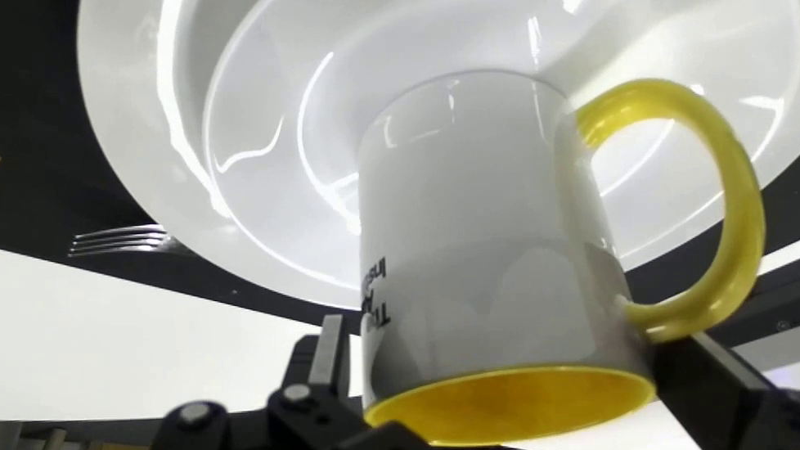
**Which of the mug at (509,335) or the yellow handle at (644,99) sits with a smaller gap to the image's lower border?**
The mug.

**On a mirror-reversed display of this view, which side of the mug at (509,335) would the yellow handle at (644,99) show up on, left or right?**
Left.

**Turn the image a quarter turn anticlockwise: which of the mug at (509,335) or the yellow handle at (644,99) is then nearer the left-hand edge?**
The yellow handle.

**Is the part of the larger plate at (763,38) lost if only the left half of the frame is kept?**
Yes.

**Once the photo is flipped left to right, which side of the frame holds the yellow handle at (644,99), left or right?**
Left.

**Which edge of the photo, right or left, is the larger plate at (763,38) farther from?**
Left.

